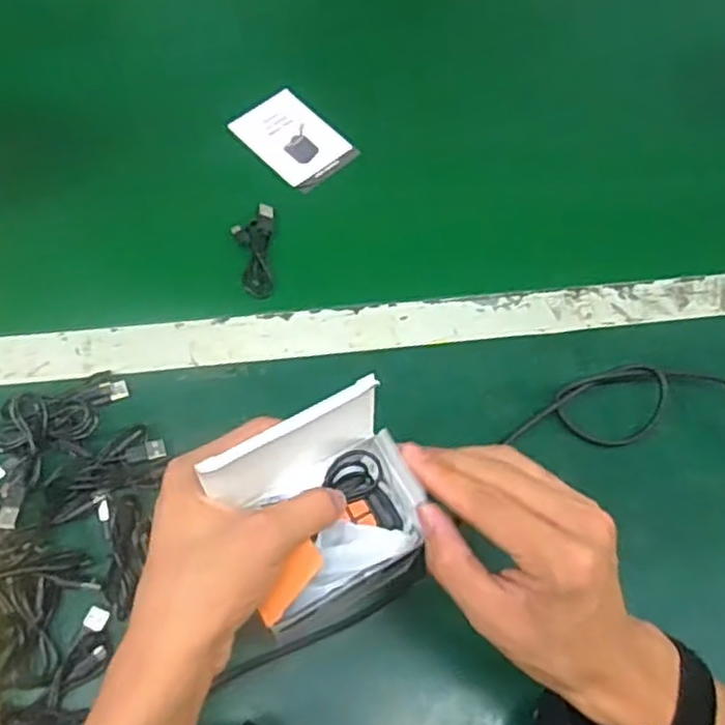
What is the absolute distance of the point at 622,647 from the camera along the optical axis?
35.5 cm

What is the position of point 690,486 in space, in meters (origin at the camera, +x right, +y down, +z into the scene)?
(0.242, 0.091, 0.534)

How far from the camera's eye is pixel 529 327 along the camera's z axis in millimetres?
579

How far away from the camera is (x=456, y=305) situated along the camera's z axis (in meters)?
0.576

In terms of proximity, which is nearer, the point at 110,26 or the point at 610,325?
the point at 610,325

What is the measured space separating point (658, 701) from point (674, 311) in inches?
13.21

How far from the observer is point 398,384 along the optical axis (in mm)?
546

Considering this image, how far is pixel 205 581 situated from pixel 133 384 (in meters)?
0.235

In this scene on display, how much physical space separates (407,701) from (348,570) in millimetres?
132

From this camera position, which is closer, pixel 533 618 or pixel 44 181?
pixel 533 618

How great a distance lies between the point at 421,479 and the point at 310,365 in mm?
210

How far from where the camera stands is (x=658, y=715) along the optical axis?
358 millimetres

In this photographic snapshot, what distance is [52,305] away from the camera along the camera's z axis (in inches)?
31.71

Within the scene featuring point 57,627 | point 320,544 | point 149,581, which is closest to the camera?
point 149,581

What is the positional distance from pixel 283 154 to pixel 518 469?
39.3 centimetres

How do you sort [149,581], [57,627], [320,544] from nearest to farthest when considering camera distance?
[149,581] → [320,544] → [57,627]

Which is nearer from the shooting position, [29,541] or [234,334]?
[29,541]

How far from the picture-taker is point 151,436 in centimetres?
50.4

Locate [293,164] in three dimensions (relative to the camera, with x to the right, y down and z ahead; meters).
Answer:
(-0.061, -0.175, 0.639)

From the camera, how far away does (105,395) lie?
1.686 ft

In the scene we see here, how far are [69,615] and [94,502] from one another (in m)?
0.070

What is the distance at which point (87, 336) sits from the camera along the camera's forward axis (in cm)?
53.7

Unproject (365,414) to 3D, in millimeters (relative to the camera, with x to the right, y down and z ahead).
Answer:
(1, 28, 388)
